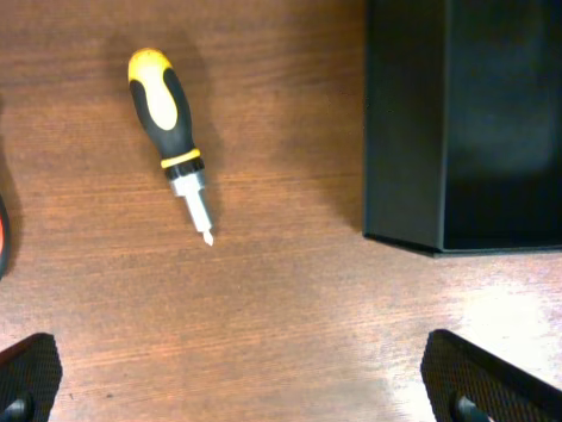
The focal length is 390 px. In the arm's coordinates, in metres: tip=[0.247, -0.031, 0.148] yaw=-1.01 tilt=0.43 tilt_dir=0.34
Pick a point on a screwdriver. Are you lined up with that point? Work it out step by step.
Screwdriver: at (162, 106)
Going straight down, the gripper lands at: (217, 257)
Gap right in the image: about -0.033 m
Gap up in the image: about 0.089 m
Image right, in the arm's axes = (cos(yaw), sin(yaw)) = (cos(-1.01), sin(-1.01)) = (0.532, -0.847)
Image up, in the arm's axes = (-sin(yaw), cos(yaw)) = (0.847, 0.532)
Move = gap right * image right + gap up * image up = -0.033 * (0.532, -0.847) + 0.089 * (0.847, 0.532) = (0.058, 0.075) m
Goal = tip + move = (0.247, -0.031) + (0.058, 0.075) = (0.305, 0.044) m
Distance to move = sqrt(0.058^2 + 0.075^2) = 0.095 m
Lined up (within 0.02 m)? 0.095 >= 0.02, so no
